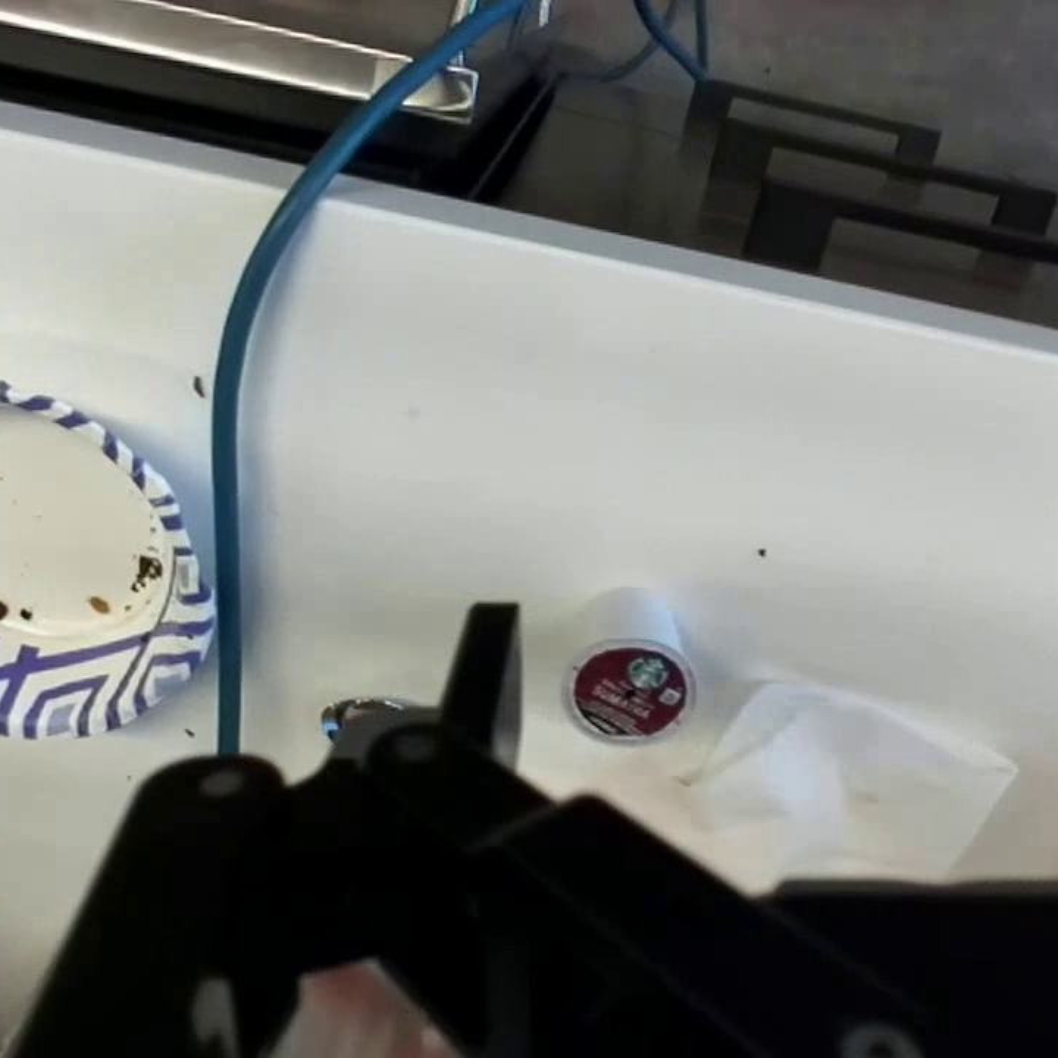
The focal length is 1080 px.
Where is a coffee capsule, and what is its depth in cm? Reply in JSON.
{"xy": [631, 686], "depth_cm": 38.6}
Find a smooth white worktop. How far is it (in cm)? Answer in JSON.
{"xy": [977, 487], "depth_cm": 39.5}
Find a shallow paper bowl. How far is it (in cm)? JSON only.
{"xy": [30, 500], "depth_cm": 40.9}
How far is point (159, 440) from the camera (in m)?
0.398
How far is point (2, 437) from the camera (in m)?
0.396
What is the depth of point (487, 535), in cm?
41.2
